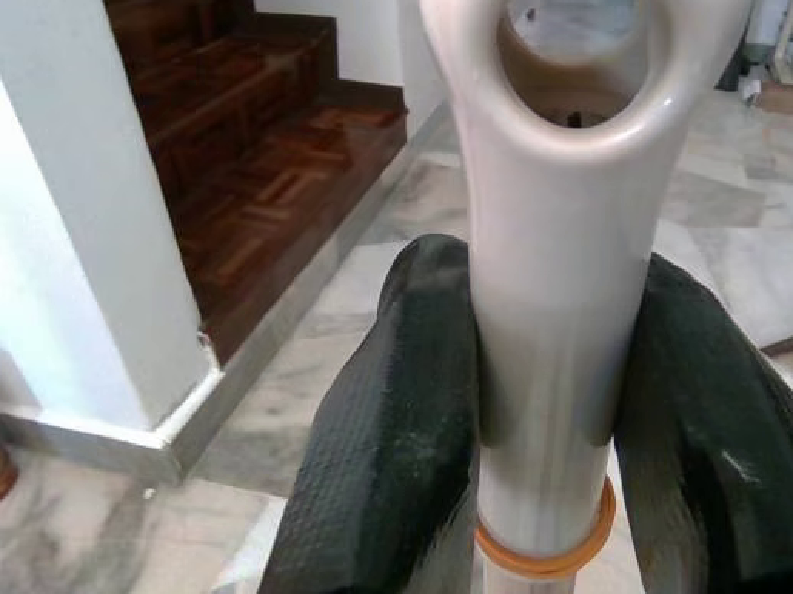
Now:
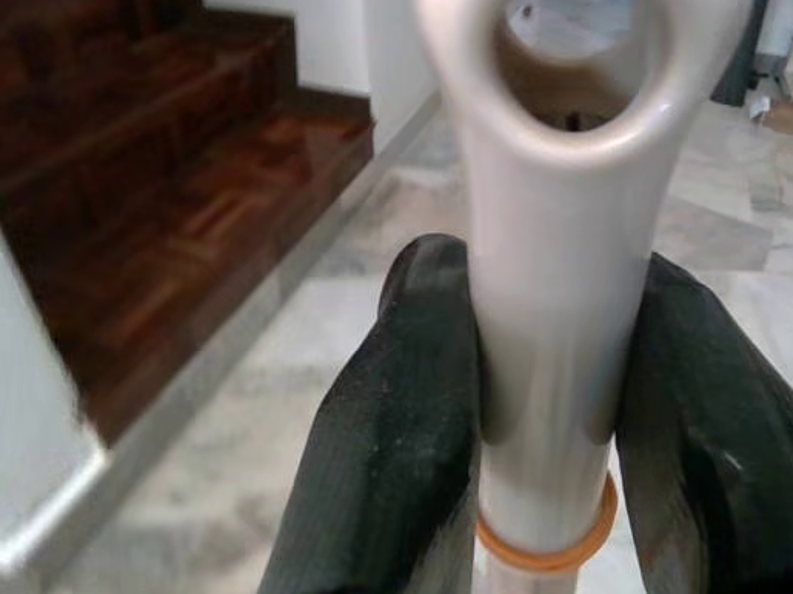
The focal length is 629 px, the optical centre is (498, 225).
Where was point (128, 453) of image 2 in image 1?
[235, 372]
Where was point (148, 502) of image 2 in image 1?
[251, 413]
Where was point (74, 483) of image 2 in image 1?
[196, 394]
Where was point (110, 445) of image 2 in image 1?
[222, 364]
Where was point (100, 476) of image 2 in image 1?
[217, 387]
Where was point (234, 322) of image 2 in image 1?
[306, 274]
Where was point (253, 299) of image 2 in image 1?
[318, 256]
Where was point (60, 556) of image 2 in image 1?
[188, 452]
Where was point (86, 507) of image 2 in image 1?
[205, 414]
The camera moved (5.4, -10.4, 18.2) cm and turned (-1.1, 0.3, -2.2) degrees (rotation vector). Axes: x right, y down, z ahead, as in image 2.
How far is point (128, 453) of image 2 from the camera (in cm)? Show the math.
Same point in image 1: (235, 372)
Lens distortion: small
With the camera's turn undone = (235, 372) rotated by (1.1, -0.3, 2.2) degrees = (227, 349)
Parallax in y = 349 − 453 = -104 px
Pixels from centre = 349 − 225 = 124 px
Depth = (focal length × move down − pixels from centre × move ahead) ÷ parallax = (629 × (-10.4) − 124 × 18.2) ÷ (-104) = (-6541.6 − 2256.8) ÷ (-104) = -8798.4 ÷ (-104) = 84.6 cm
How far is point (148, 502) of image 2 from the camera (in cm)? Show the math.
Same point in image 1: (251, 413)
Lens distortion: small
With the camera's turn undone = (251, 413) rotated by (1.1, -0.3, 2.2) degrees = (242, 391)
Parallax in y = 391 − 502 = -111 px
Pixels from centre = 391 − 225 = 166 px
Depth = (focal length × move down − pixels from centre × move ahead) ÷ parallax = (629 × (-10.4) − 166 × 18.2) ÷ (-111) = (-6541.6 − 3021.2) ÷ (-111) = -9562.8 ÷ (-111) = 86.2 cm
